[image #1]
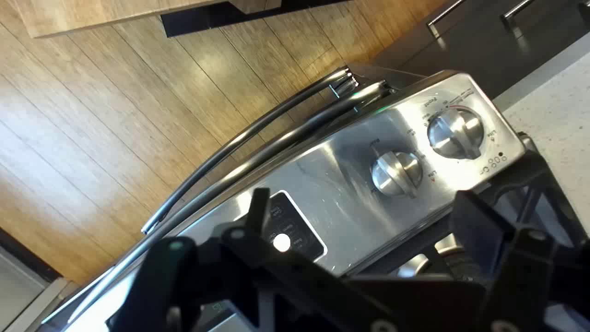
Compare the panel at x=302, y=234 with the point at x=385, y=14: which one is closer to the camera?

The panel at x=302, y=234.

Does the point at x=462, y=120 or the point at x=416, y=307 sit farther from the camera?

The point at x=462, y=120.

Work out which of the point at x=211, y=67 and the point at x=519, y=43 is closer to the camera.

The point at x=519, y=43.

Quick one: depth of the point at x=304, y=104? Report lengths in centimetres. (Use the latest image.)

~124.7 centimeters.

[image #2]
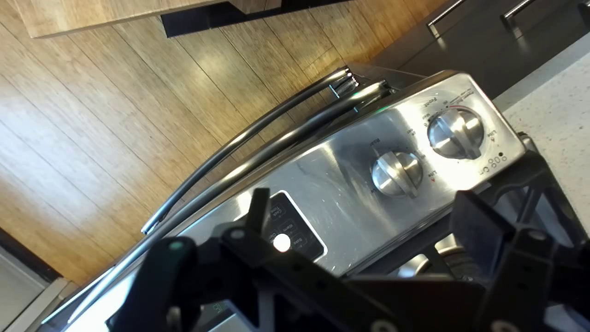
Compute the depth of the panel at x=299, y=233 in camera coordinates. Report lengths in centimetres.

~38.2 centimeters.

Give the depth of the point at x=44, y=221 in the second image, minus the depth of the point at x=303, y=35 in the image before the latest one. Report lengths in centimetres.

22.7 centimeters.

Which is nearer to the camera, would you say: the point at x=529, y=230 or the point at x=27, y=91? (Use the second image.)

The point at x=529, y=230.

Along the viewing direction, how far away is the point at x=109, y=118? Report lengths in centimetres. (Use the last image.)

~124.0 centimeters.

